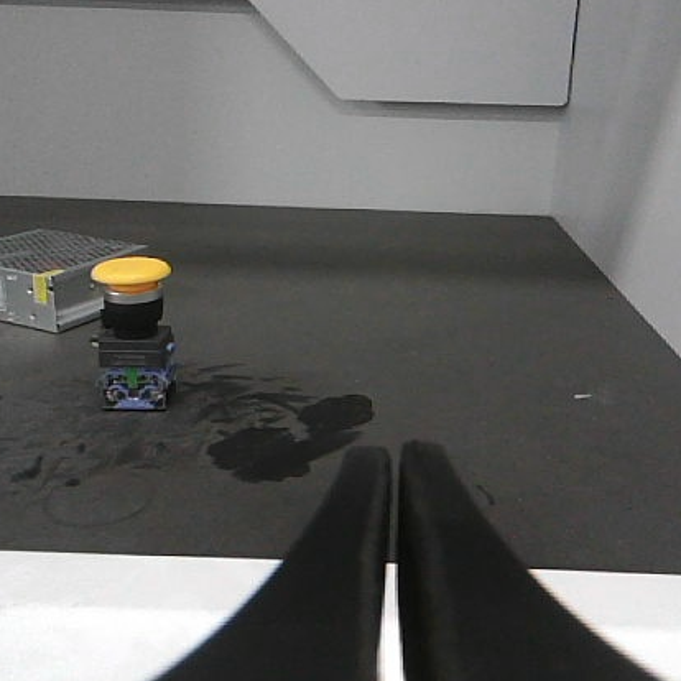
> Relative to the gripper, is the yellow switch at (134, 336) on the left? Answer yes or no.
yes
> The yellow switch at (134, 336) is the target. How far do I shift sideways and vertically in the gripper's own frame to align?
left 13.2 centimeters and down 9.8 centimeters
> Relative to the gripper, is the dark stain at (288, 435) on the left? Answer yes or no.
yes
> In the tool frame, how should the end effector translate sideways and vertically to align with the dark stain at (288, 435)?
left 5.1 centimeters and down 14.0 centimeters
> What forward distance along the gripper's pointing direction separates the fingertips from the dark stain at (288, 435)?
approx. 25.7 centimeters
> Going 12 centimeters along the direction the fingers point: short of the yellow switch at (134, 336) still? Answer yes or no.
yes
